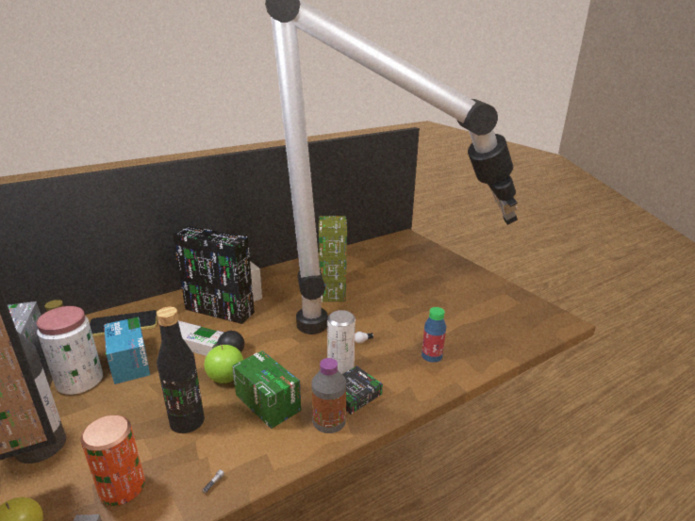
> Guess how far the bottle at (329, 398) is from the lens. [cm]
81.8 cm.
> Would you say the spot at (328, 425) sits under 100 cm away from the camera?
Yes.
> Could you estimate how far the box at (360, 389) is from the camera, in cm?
91.6 cm.
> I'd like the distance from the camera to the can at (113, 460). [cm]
68.3 cm.
